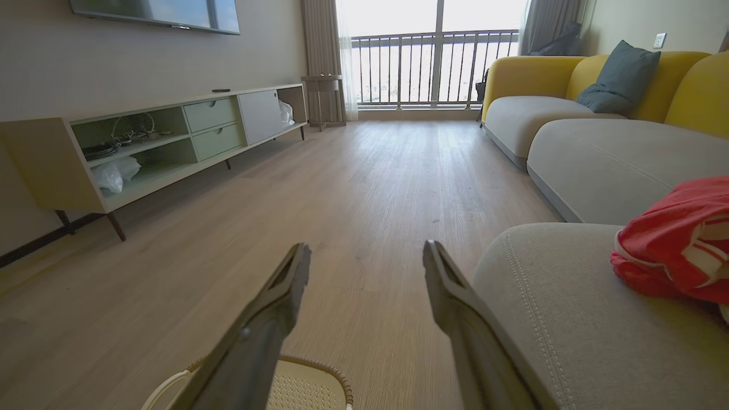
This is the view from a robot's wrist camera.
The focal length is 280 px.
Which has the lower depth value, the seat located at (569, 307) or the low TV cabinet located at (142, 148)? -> The seat
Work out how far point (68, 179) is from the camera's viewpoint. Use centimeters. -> 103 cm
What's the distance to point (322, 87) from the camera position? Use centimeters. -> 320 cm
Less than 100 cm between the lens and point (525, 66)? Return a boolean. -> False
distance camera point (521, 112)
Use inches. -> 65 in
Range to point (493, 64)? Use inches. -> 98 in
